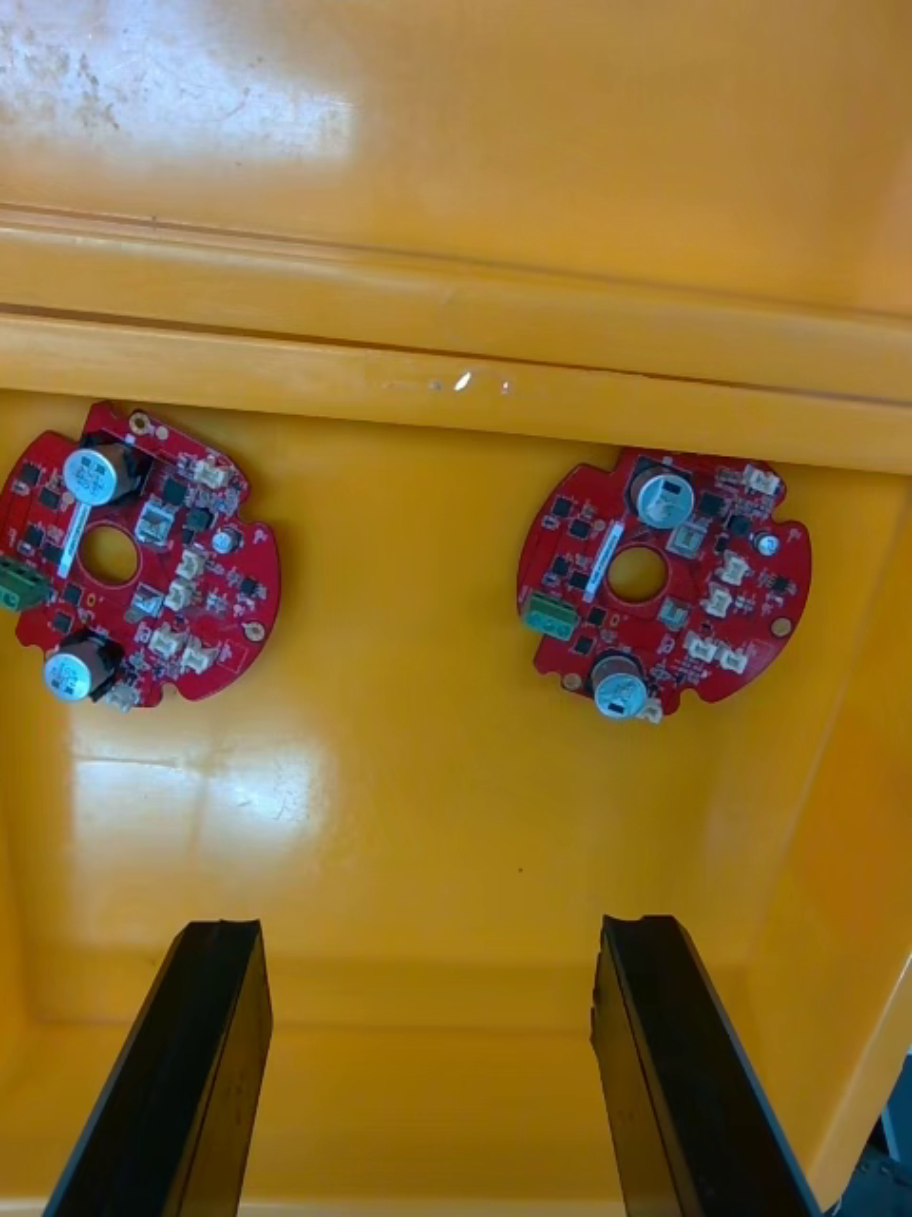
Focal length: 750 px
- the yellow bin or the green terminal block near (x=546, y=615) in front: the green terminal block
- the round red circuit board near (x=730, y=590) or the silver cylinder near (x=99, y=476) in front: the silver cylinder
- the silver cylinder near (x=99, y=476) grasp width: 1.9 cm
